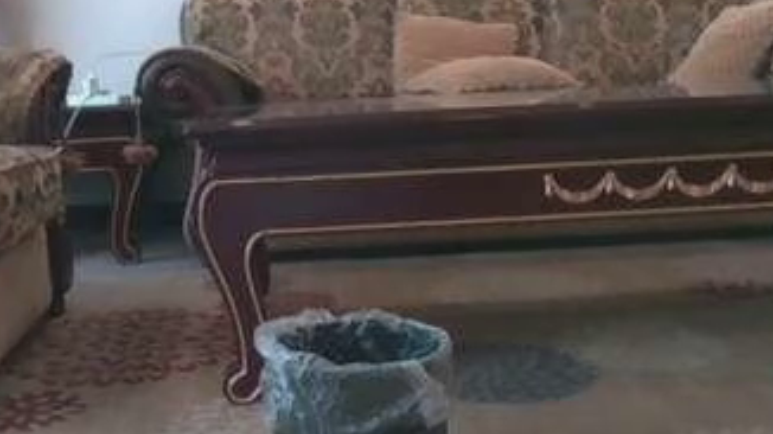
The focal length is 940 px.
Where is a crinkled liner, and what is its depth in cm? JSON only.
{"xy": [352, 378], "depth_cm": 105.6}
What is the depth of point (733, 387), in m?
1.667
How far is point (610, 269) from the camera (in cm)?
264.4
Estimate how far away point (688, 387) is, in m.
1.693
